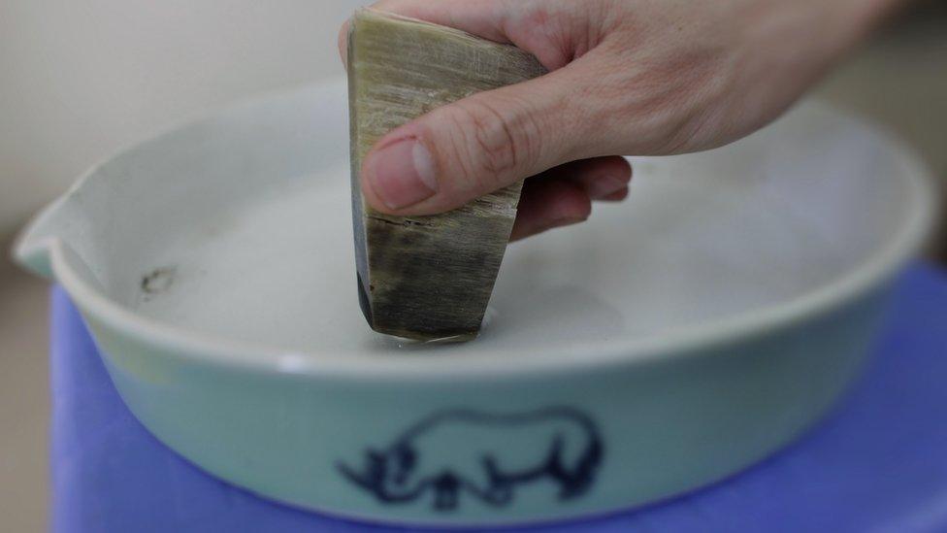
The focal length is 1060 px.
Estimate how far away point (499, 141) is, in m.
0.25
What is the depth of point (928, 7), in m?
0.22
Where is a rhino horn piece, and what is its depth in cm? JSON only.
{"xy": [441, 245], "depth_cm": 26.7}
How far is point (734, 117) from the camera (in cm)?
27.6
